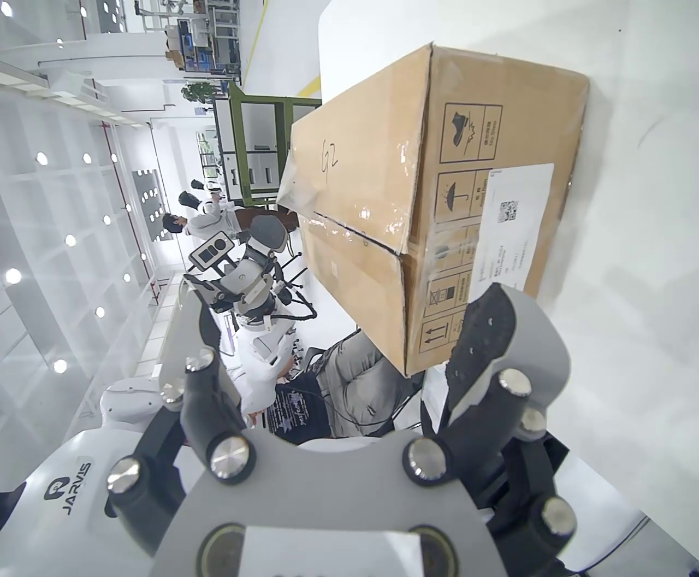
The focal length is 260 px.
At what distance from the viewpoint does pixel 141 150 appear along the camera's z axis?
5772mm

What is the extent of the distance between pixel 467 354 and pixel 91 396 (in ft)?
19.976

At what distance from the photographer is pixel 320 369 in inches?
46.13

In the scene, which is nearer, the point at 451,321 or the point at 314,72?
the point at 451,321

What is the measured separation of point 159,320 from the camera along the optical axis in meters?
5.934

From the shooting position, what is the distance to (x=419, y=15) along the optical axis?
0.318 meters

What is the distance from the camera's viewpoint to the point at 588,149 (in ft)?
0.642

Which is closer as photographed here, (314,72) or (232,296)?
(232,296)

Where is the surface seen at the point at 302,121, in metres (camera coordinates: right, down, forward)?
(-0.055, -0.214, 0.344)

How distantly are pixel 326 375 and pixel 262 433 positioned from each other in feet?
3.699

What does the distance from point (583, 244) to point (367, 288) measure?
0.196 meters

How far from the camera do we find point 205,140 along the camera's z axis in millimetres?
5607

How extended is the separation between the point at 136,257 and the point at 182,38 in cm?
470.6

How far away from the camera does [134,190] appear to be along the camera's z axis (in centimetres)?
587.0

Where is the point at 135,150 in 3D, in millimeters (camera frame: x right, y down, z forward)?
(-4810, -3014, 5742)

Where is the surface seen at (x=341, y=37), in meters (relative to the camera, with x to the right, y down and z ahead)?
(-0.002, -0.513, 0.518)

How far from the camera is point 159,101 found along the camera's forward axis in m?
5.430

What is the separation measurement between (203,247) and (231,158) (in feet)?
5.929

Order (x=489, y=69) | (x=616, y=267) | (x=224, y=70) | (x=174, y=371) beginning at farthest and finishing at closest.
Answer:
1. (x=224, y=70)
2. (x=616, y=267)
3. (x=489, y=69)
4. (x=174, y=371)

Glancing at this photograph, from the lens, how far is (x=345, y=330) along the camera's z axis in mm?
2607

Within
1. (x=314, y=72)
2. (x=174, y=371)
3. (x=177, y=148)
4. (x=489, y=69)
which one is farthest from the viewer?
(x=177, y=148)

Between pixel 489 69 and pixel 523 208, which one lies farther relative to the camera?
pixel 523 208
